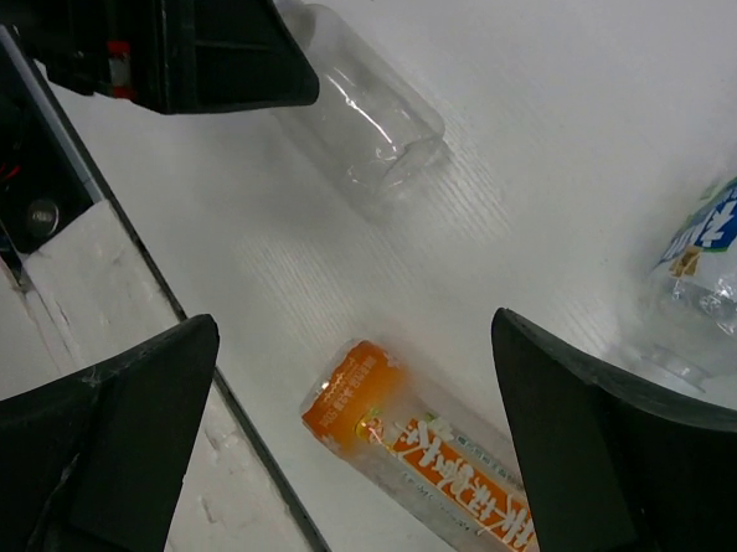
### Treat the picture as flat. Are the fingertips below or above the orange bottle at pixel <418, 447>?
Above.

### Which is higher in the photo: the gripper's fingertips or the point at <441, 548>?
The gripper's fingertips.

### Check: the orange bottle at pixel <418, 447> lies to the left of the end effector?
No.

